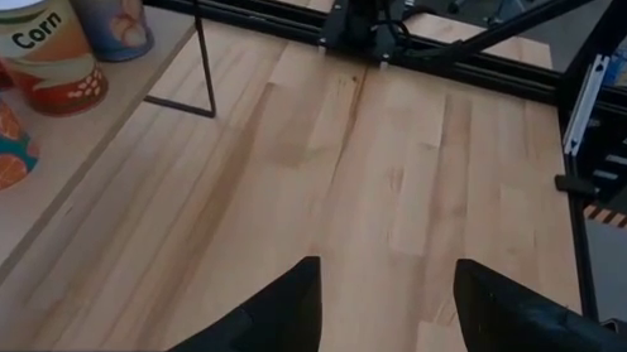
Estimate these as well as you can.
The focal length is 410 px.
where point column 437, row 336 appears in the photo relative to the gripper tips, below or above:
Below
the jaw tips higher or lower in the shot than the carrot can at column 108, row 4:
Lower
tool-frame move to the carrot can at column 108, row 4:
Left 233 mm, up 105 mm and forward 301 mm
